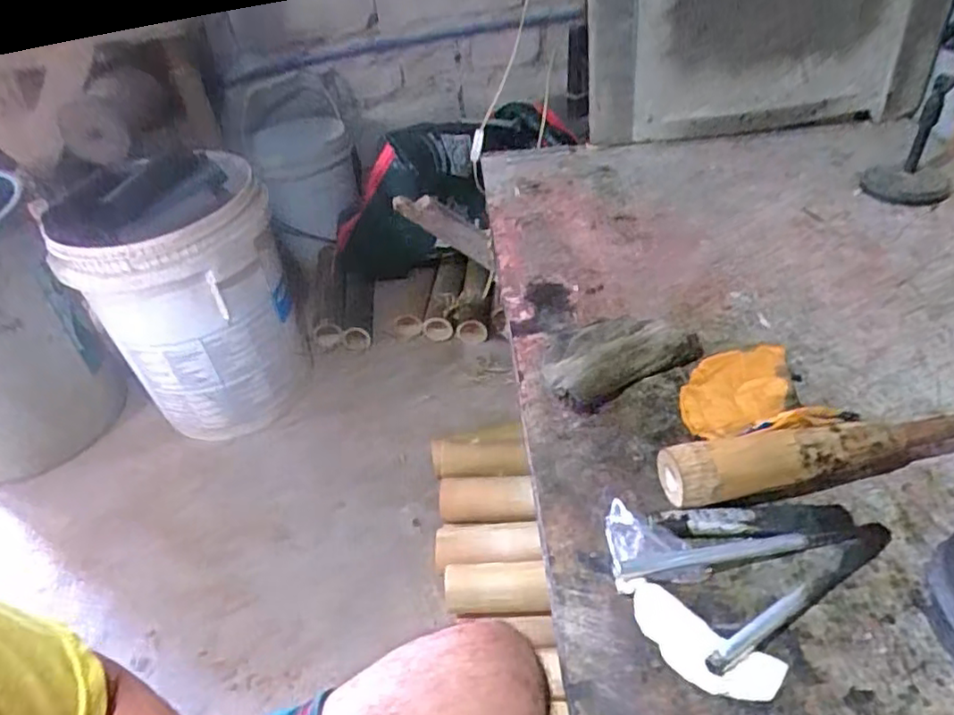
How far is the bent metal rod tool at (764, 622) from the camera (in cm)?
45.9
